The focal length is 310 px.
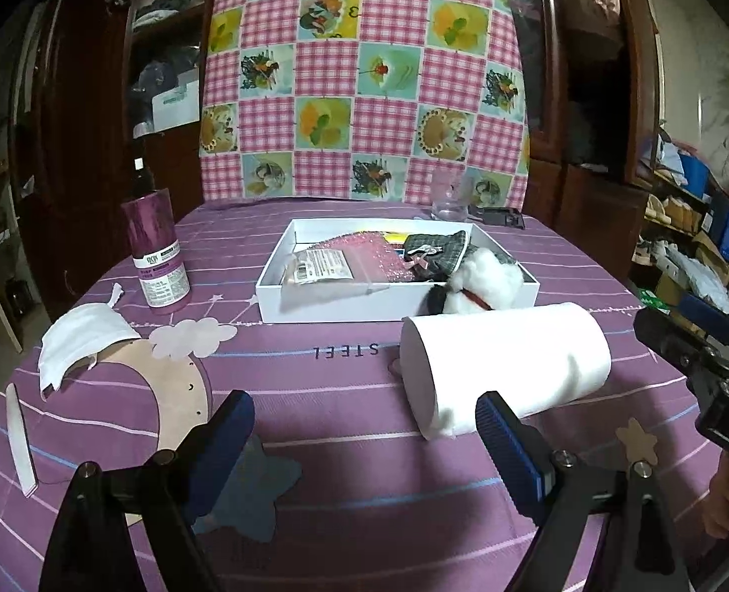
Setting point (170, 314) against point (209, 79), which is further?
point (209, 79)

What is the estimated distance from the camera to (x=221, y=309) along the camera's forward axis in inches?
11.64

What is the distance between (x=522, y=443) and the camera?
0.245 feet

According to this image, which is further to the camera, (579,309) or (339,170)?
(339,170)

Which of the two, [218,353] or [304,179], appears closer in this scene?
[218,353]

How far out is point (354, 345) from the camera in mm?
252

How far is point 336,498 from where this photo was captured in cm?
13.8

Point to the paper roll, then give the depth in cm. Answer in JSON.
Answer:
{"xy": [504, 366], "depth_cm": 15.9}

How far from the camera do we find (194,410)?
0.183m

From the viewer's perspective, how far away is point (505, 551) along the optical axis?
0.340 feet

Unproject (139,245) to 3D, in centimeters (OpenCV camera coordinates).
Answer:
(-22.6, -5.4, 24.4)

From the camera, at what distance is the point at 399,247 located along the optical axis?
366mm

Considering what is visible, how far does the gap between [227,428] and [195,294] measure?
28.7cm

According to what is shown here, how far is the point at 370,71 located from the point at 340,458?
0.627 meters

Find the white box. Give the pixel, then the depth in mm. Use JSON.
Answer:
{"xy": [337, 306], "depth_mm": 267}

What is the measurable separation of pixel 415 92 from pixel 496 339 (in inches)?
21.57

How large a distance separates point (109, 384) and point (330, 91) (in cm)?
60.8

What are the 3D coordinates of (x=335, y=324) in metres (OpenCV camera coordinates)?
(-0.027, 0.026, 0.277)

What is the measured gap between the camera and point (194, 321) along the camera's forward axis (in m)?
0.276
